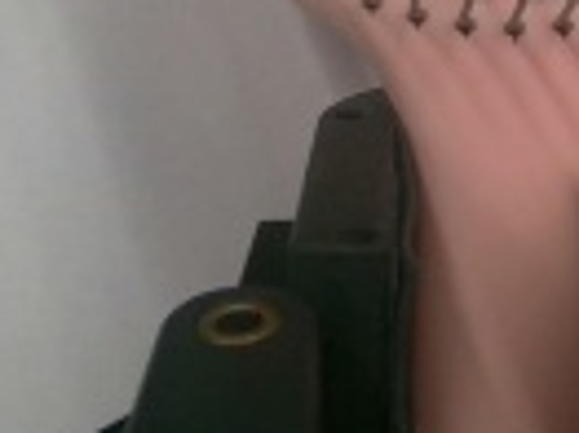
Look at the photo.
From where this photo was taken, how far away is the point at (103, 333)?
About 13.4 centimeters.
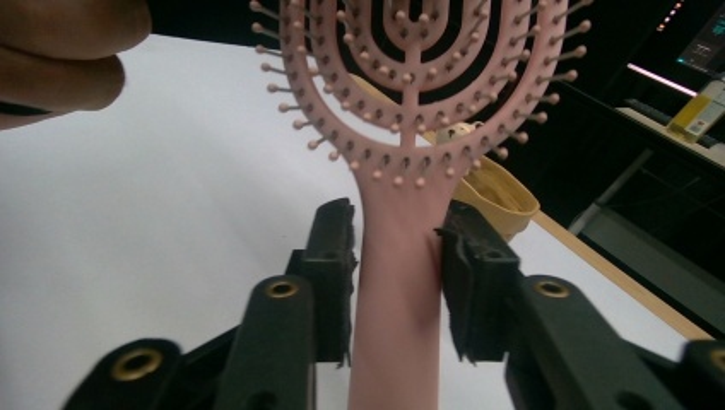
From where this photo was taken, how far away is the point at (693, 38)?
About 124.4 centimeters.
